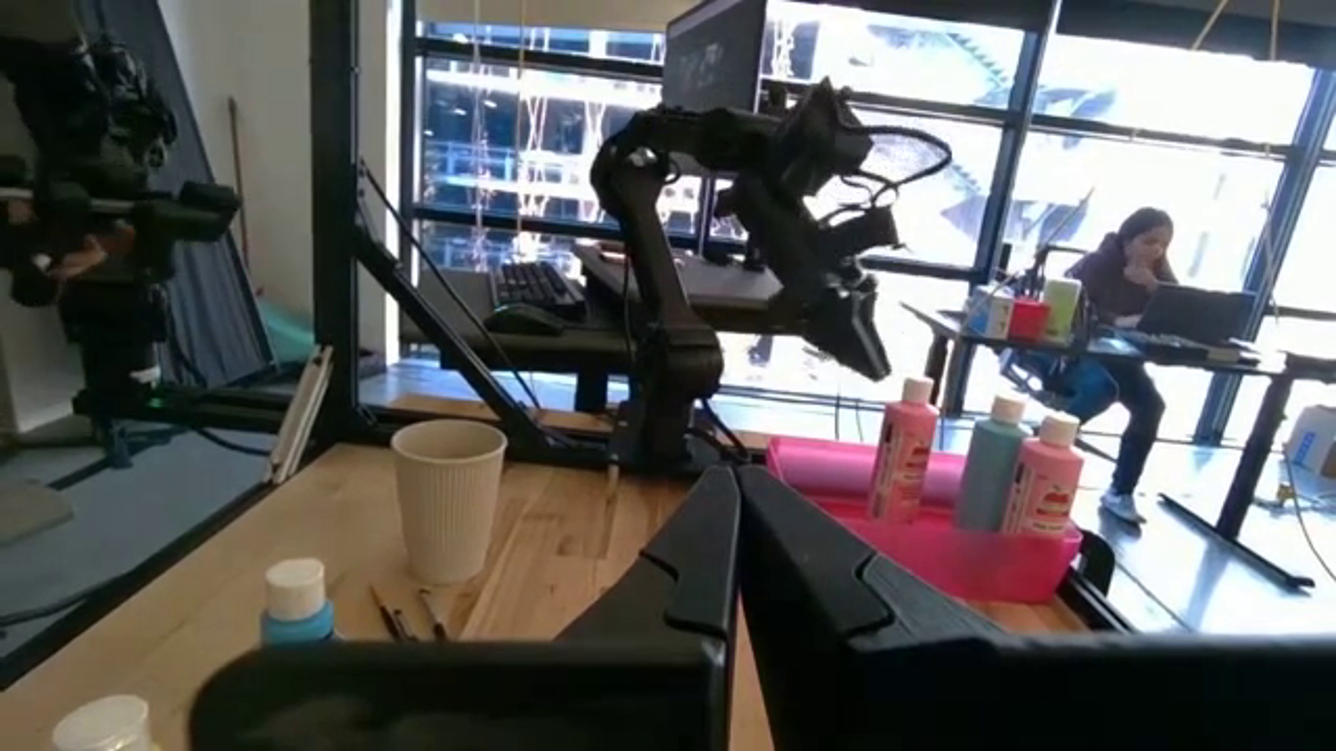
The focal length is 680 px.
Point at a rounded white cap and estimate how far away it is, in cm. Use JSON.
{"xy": [295, 576], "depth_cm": 33.9}
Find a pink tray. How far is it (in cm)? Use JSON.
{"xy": [982, 564], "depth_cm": 56.4}
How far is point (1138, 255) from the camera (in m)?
2.566
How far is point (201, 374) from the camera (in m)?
2.749
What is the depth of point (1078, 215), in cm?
348.6
